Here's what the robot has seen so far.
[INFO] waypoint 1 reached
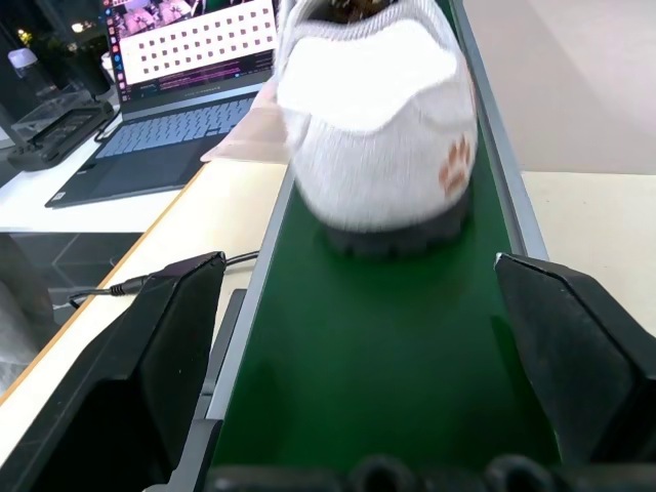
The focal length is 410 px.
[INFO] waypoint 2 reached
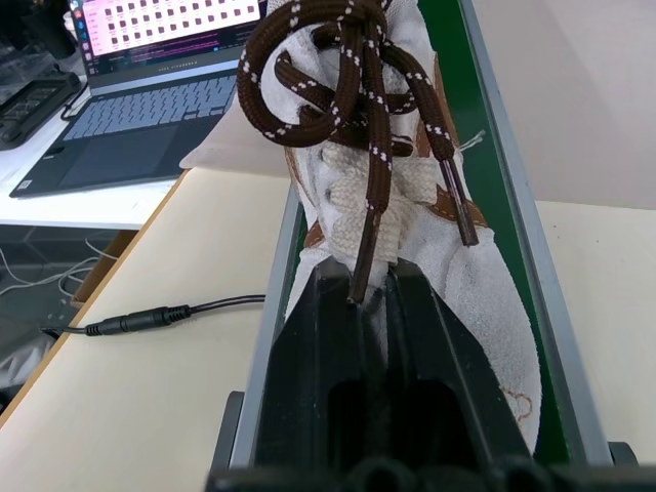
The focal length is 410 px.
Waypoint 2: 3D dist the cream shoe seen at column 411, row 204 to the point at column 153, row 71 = 57.4 centimeters.
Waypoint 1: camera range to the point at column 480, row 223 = 14.0 centimeters.
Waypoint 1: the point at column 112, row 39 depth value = 62.0 centimeters.
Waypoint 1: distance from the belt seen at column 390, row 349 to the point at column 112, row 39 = 71.0 centimeters.
